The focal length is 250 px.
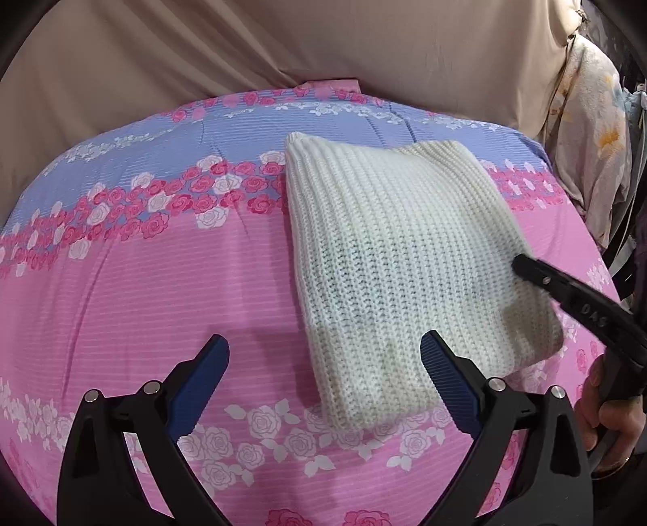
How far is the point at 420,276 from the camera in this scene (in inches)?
6.35

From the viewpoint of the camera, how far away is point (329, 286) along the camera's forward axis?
16.0 cm

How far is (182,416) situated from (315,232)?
5.48 inches

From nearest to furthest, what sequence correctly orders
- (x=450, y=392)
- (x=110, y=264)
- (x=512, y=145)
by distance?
(x=450, y=392)
(x=110, y=264)
(x=512, y=145)

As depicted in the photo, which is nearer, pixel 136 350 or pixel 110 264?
pixel 136 350

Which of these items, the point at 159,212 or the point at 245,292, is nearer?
the point at 245,292

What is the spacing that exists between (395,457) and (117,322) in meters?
0.257

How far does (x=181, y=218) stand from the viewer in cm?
23.7

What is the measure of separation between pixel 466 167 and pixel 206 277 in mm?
272

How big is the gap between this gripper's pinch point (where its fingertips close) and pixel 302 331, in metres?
0.058

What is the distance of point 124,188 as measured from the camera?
24.8 cm

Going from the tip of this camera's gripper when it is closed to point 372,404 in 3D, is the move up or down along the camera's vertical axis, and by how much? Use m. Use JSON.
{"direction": "down", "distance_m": 0.051}

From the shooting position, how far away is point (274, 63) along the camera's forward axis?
37.2 centimetres

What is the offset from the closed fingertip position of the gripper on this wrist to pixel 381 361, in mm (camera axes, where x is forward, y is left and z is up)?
(13, -37, -26)

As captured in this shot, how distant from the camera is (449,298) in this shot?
160mm

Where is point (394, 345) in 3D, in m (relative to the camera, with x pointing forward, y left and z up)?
(0.148, -0.046, -0.052)

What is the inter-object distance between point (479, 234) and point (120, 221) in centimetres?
37.9

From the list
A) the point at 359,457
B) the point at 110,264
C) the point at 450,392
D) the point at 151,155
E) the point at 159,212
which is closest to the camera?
the point at 450,392

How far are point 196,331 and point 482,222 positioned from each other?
0.834 feet

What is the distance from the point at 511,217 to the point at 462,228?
0.060 metres

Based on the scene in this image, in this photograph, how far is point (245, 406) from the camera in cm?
14.7

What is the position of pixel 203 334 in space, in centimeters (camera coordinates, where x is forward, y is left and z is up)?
(17.4, 9.4, -5.5)

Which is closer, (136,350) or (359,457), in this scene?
(359,457)

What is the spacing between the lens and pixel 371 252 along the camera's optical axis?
0.162 metres

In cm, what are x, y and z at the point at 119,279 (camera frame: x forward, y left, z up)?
(18.8, 20.5, -1.6)

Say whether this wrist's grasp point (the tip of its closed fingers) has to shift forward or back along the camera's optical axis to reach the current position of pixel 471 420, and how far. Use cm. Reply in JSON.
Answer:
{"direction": "back", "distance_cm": 7.2}

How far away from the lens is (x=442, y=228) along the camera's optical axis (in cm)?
17.3
